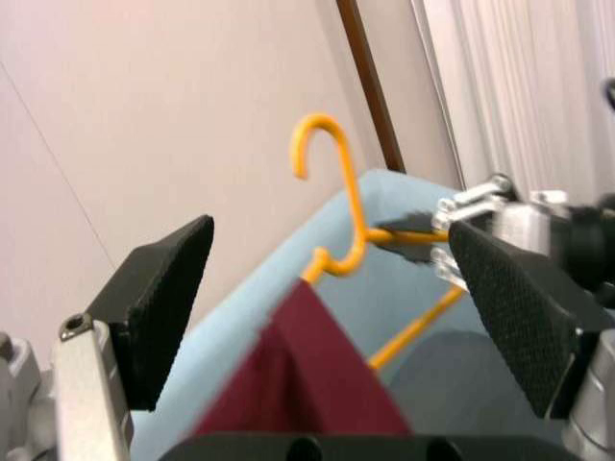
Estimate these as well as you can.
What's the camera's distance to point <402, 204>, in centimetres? 79.8 centimetres
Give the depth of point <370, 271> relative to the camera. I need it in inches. 31.7 inches
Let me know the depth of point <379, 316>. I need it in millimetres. 811 millimetres
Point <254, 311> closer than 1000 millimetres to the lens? Yes
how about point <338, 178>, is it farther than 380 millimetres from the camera Yes
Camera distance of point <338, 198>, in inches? 33.3 inches
